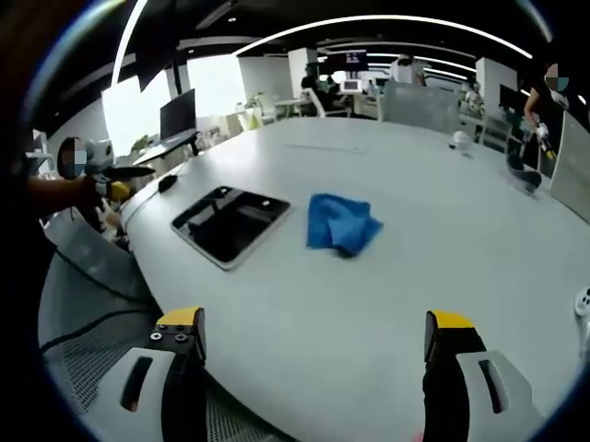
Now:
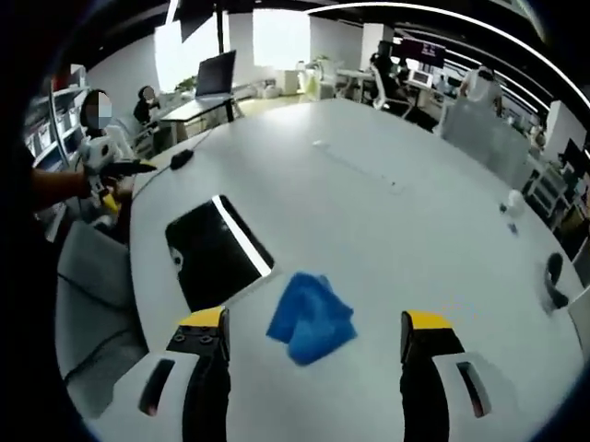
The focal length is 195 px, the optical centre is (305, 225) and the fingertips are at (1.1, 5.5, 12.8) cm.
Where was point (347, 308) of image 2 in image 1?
[364, 204]
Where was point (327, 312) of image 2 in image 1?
[350, 212]
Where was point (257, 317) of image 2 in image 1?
[290, 239]
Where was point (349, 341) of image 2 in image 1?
[377, 232]
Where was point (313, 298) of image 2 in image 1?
[335, 205]
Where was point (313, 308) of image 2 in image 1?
[338, 210]
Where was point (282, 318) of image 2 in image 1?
[315, 225]
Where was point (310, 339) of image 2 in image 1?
[346, 230]
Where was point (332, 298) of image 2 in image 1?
[349, 203]
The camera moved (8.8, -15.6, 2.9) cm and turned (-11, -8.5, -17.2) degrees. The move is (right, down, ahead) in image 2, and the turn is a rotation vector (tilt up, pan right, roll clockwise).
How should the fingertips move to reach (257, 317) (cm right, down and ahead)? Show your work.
Match in image 1: (290, 239)
Lens distortion: too large to triangulate
Depth by eye ≈ 24.0 cm
Right of the camera ≈ -6.6 cm
Down from the camera ≈ 12.6 cm
From the fingertips = (right, down, depth) − fingertips = (-6.6, 12.6, 24.0) − (1.1, 5.5, 12.8) = (-7.7, 7.1, 11.2) cm
Between the fingers? no
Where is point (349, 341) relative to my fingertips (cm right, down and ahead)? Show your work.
Match in image 1: (377, 232)
Lens distortion: too large to triangulate
Depth by eye ≈ 21.8 cm
Right of the camera ≈ 5.7 cm
Down from the camera ≈ 15.2 cm
From the fingertips = (right, down, depth) − fingertips = (5.7, 15.2, 21.8) − (1.1, 5.5, 12.8) = (4.6, 9.7, 9.0) cm
Between the fingers? no
